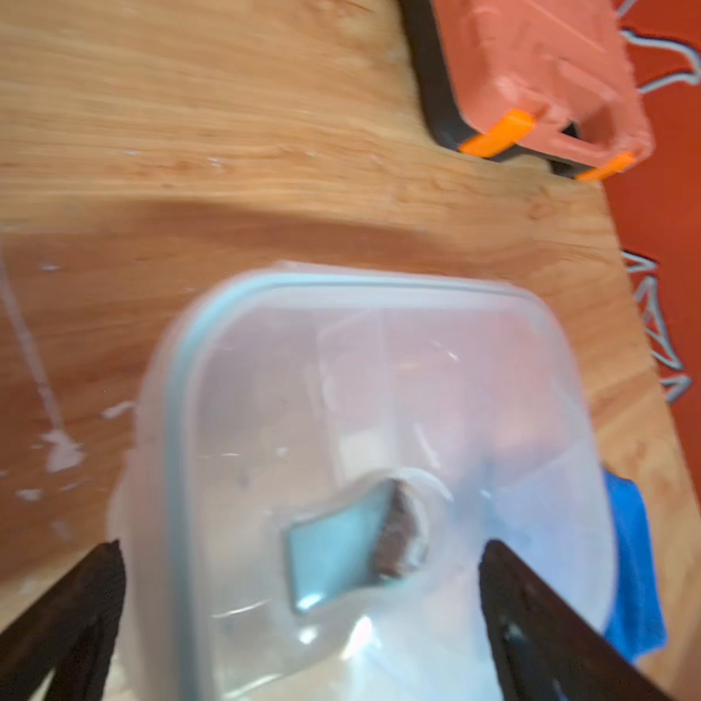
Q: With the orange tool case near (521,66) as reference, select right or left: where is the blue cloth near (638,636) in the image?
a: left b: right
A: b
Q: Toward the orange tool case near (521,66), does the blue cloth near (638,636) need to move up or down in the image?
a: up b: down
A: a
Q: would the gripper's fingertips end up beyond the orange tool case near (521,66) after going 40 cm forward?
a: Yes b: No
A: a
